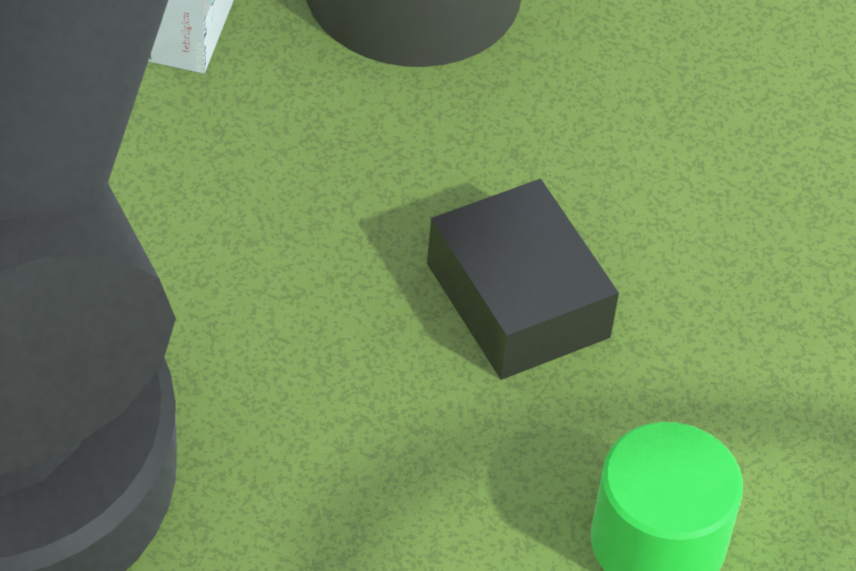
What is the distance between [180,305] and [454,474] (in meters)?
0.104

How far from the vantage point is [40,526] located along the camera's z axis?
0.731 meters

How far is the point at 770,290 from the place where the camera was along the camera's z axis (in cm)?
84.2

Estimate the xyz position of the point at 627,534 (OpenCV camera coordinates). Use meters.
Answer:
(0.057, 0.071, 0.750)

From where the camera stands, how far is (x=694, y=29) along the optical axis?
2.987 feet

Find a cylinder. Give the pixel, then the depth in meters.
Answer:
[666, 500], 0.749 meters

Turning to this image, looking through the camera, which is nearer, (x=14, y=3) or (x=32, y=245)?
(x=14, y=3)

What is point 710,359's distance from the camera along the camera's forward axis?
824mm

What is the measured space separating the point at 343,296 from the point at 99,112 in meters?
0.207

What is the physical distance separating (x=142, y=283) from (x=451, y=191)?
210mm

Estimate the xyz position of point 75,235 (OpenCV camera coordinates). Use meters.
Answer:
(-0.087, -0.012, 0.653)

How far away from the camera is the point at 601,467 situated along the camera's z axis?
0.796 metres

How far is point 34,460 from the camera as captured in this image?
2.312 feet

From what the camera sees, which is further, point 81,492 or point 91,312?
point 81,492

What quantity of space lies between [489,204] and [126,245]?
0.188 meters

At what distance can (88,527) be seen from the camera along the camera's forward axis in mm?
733

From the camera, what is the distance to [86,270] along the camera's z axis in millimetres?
653

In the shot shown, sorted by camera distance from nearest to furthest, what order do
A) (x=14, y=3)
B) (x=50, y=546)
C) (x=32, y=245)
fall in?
(x=14, y=3) → (x=32, y=245) → (x=50, y=546)
